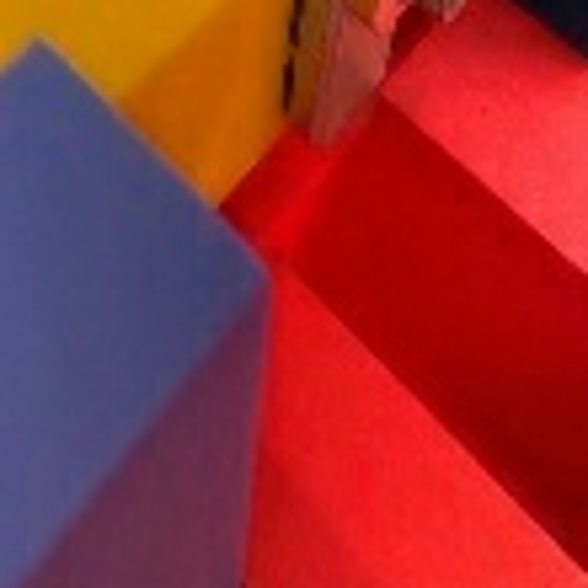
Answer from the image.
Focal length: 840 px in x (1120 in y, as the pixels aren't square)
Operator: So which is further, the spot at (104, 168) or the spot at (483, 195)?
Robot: the spot at (483, 195)
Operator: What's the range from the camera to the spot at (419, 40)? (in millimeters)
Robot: approximately 173 mm
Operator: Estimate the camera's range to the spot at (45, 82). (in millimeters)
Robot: approximately 66 mm
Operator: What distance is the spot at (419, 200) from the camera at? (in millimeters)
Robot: approximately 162 mm
